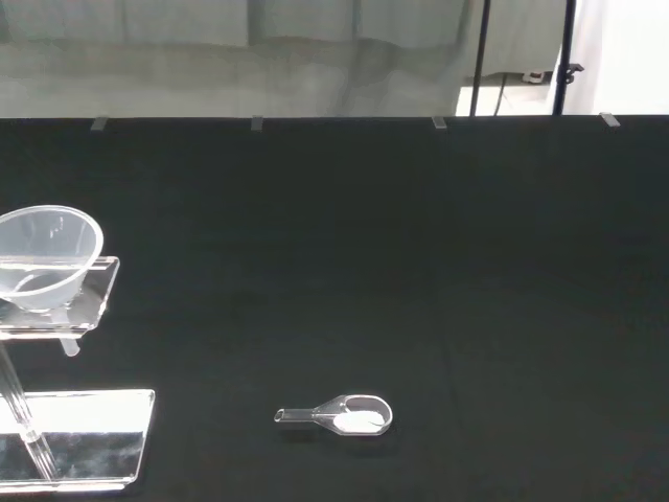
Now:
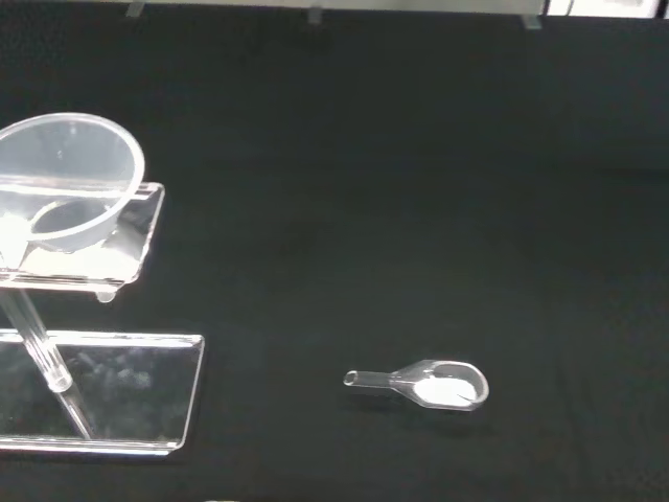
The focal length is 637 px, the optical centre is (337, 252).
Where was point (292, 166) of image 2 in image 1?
[234, 248]
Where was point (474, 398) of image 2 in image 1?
[382, 424]
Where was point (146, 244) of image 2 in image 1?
[104, 303]
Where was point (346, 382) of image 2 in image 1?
[276, 419]
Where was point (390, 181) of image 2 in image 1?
[318, 256]
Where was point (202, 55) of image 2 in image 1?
[158, 160]
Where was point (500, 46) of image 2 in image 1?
[412, 143]
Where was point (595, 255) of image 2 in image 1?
[486, 308]
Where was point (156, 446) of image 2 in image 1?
[113, 481]
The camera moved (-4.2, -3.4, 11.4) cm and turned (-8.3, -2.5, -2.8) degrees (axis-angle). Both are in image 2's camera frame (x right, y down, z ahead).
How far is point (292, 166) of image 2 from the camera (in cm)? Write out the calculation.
Match in image 1: (234, 248)
Lens distortion: small
Corrected for the turn = (234, 248) rotated by (8.3, 2.5, 2.8) degrees = (264, 151)
Disparity in x = 264 - 292 = -28 px
Pixels from centre = 264 - 337 = -73 px
Depth = (focal length * move right - pixels from centre * move ahead) / disparity = (637 * (-4.2) - (-73) * 11.4) / (-28) = (-2675.4 - (-832.2)) / (-28) = -1843.2 / (-28) = 65.8 cm
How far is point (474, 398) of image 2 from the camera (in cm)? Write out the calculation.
Match in image 1: (382, 424)
Lens distortion: small
Corrected for the turn = (382, 424) rotated by (8.3, 2.5, 2.8) degrees = (402, 331)
Disparity in x = 402 - 474 = -72 px
Pixels from centre = 402 - 337 = 65 px
Depth = (focal length * move right - pixels from centre * move ahead) / disparity = (637 * (-4.2) - 65 * 11.4) / (-72) = (-2675.4 - 741) / (-72) = -3416.4 / (-72) = 47.5 cm
